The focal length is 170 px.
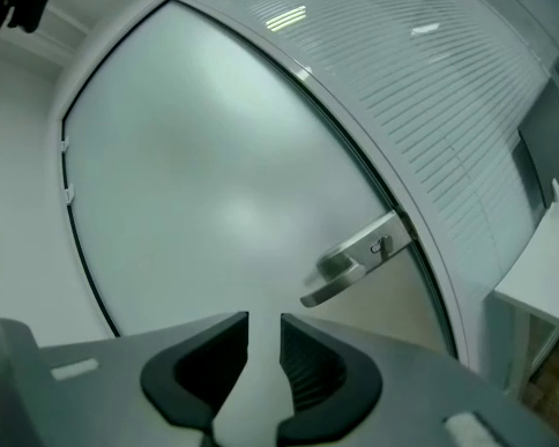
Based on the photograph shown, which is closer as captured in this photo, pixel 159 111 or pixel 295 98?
pixel 295 98

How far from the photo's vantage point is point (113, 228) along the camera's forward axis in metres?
0.396

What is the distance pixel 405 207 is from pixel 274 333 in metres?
0.352

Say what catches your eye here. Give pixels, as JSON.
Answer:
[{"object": "handle", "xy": [355, 262]}]

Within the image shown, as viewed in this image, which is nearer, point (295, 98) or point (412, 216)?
point (412, 216)

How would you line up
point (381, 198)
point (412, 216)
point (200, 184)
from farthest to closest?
point (200, 184), point (381, 198), point (412, 216)

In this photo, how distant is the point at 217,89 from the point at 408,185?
454 mm

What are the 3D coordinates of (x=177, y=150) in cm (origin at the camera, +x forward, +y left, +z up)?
(35.9, 24.1, 17.7)

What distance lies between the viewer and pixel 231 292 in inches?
13.53

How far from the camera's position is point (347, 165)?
31.1cm

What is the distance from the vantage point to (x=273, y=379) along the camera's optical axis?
1.096ft

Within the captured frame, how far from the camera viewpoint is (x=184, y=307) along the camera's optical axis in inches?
14.26

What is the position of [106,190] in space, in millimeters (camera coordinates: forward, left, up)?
(401, 545, 113)

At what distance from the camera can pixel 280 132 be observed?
12.86 inches

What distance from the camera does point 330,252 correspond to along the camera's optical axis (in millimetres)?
303

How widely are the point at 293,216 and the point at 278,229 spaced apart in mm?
37

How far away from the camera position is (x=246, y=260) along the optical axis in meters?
0.338

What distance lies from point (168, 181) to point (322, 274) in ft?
1.308
